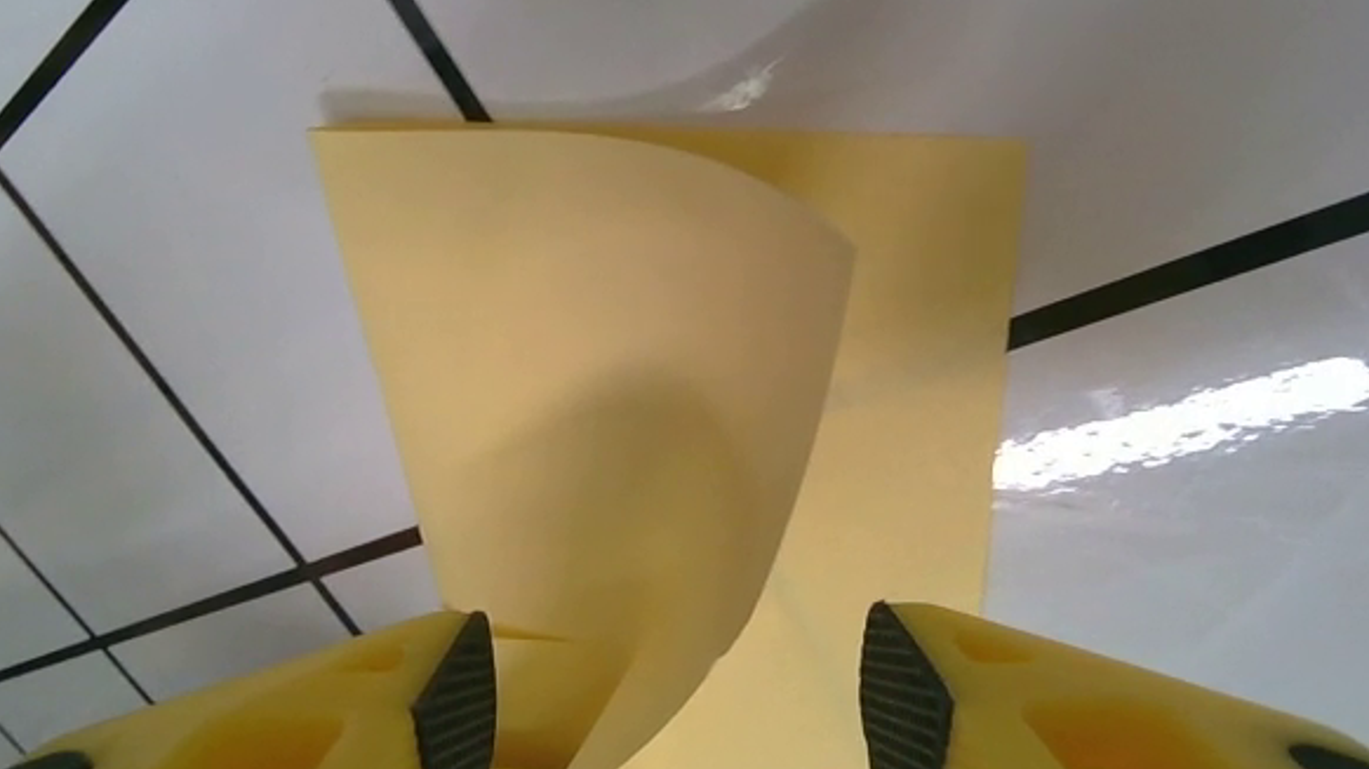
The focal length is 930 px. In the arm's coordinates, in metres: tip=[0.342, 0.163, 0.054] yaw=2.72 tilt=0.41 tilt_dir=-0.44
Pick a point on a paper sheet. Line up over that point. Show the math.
Paper sheet: pixel (760, 760)
Where the gripper would land: (797, 433)
Error right in the image ≈ -0.004 m
Error up in the image ≈ -0.072 m
Image right, in the arm's axes = (cos(yaw), sin(yaw)) = (cos(2.72), sin(2.72)) = (-0.912, 0.409)
Image up, in the arm's axes = (-sin(yaw), cos(yaw)) = (-0.409, -0.912)
Move = error right * image right + error up * image up = -0.004 * (-0.912, 0.409) + (-0.072) * (-0.409, -0.912) = (0.033, 0.064) m
New position = tip + move = (0.342, 0.163) + (0.033, 0.064) = (0.375, 0.227) m
Distance to move = sqrt(0.033^2 + 0.064^2) = 0.072 m
Lined up to begin with (within 0.02 m)? 0.072 >= 0.02, so no
